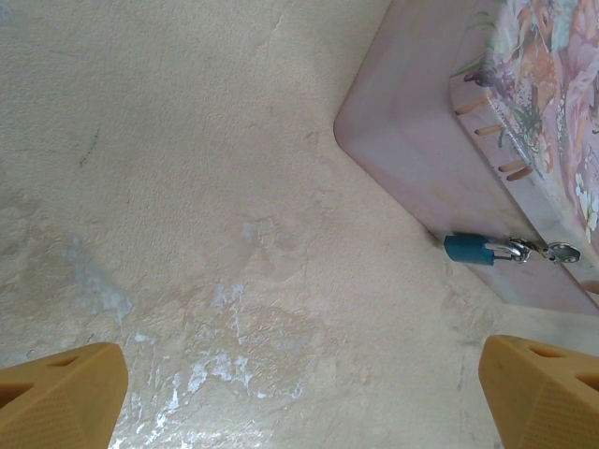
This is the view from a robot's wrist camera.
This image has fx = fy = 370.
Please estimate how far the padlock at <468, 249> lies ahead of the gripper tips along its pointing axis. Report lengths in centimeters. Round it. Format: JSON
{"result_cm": 13}

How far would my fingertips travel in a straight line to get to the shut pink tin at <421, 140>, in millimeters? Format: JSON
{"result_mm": 118}

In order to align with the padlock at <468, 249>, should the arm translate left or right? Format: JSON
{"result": "right"}

